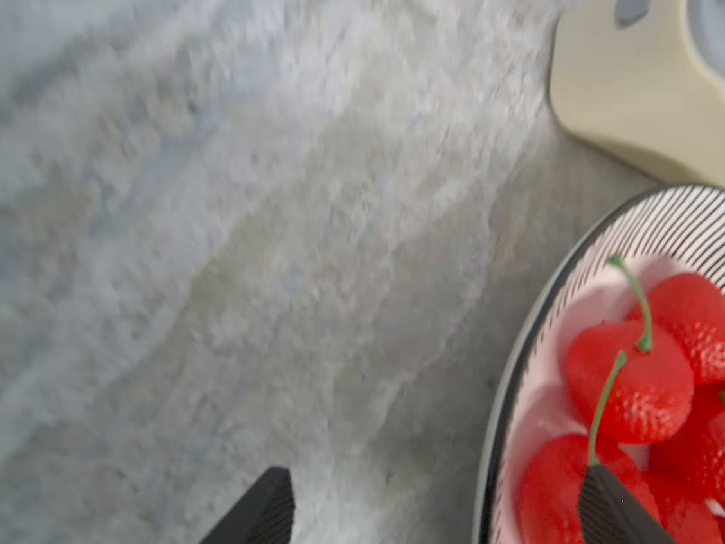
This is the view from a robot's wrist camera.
<question>quick q: pixel column 29, row 54 under 6 centimeters from the cam?
a) Yes
b) No</question>
<answer>b</answer>
<question>Tell me the distance from the viewpoint to pixel column 532, row 117.
a) 15.4 centimeters
b) 9.1 centimeters
c) 3.2 centimeters
d) 5.4 centimeters</question>
<answer>a</answer>
<question>How far away does pixel column 404, row 140 sit from the point where this was shot?
a) 13.6 centimeters
b) 31.8 centimeters
c) 20.8 centimeters
d) 48.5 centimeters</question>
<answer>a</answer>
<question>Roughly how far is pixel column 404, row 140 from pixel column 708, row 232 in the actual scene?
a) 7.0 centimeters
b) 12.4 centimeters</question>
<answer>b</answer>
<question>Give the depth of pixel column 525, row 206 relative to the camera.
a) 8.8 centimeters
b) 15.2 centimeters</question>
<answer>b</answer>
<question>How far is it from pixel column 525, row 206 over to pixel column 29, row 54?
a) 14.2 centimeters
b) 26.4 centimeters</question>
<answer>a</answer>
